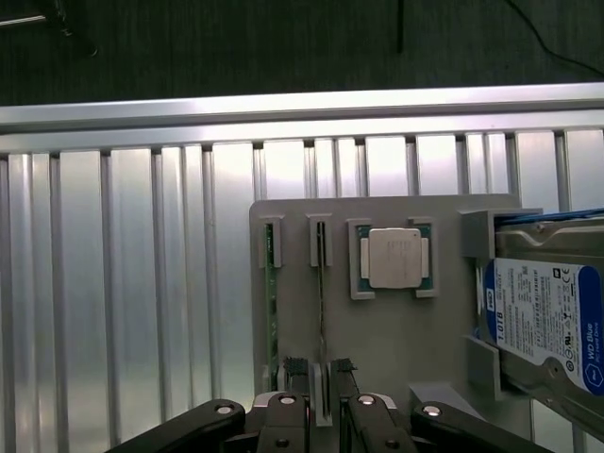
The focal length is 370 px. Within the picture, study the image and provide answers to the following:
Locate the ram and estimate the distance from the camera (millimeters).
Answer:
[321, 311], 275 millimeters

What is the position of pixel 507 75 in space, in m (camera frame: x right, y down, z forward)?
(0.661, -0.500, 1.181)

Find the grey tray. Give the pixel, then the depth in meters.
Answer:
(396,331), 0.278 meters

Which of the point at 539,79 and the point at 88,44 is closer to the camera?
the point at 88,44

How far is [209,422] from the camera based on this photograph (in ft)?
0.310

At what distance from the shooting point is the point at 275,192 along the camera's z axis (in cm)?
28.7

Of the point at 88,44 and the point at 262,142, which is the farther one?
the point at 88,44

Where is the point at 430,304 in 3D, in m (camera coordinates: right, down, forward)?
(0.098, 0.055, 0.279)

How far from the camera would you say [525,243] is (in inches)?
8.49

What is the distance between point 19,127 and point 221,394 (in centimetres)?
26.0

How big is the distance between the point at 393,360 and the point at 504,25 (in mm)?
1329

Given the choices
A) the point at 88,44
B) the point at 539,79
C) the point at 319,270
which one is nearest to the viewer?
the point at 319,270

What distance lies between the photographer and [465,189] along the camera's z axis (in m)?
0.293

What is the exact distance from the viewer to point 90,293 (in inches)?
11.06

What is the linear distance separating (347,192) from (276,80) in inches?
38.37

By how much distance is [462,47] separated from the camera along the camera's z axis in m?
1.181

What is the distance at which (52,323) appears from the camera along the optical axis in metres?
0.280

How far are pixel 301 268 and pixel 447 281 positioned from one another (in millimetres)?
111

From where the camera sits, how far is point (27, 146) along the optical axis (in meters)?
0.284
